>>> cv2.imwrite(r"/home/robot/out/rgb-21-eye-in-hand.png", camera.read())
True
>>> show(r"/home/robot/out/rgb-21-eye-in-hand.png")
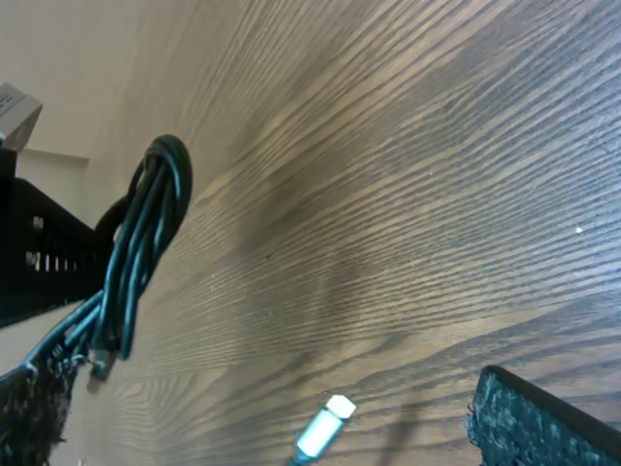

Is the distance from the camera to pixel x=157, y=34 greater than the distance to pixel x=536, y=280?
Yes
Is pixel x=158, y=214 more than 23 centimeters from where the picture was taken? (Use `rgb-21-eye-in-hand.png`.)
No
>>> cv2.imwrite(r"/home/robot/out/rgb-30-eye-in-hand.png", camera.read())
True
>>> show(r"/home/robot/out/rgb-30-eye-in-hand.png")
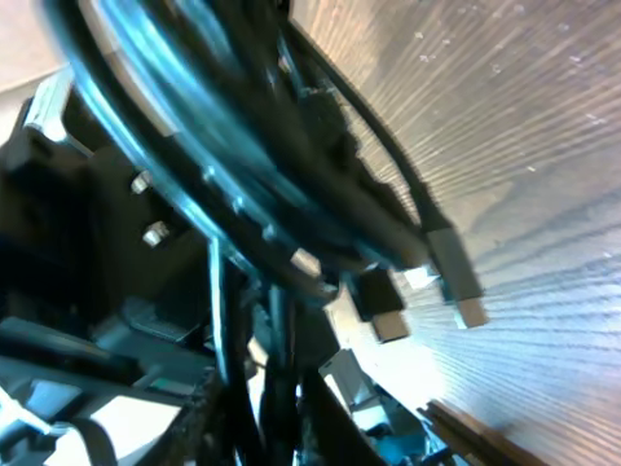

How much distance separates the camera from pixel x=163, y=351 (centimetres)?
10.6 centimeters
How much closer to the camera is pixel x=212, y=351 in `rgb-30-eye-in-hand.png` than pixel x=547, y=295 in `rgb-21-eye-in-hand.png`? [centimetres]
3.5 centimeters
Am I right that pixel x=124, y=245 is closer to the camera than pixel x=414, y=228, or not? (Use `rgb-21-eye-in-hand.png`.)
Yes
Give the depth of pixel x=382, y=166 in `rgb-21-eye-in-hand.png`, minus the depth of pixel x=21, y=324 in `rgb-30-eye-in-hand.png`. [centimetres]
13.5 centimeters
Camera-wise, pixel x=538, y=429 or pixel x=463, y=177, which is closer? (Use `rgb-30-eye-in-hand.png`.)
Pixel x=463, y=177
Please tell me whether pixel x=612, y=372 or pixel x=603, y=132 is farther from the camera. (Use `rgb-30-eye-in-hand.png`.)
Pixel x=612, y=372
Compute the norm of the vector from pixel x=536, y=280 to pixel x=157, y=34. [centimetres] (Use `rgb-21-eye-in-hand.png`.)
57.4 centimeters
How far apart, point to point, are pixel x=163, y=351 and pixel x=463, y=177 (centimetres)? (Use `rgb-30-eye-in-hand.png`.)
17.7 centimeters
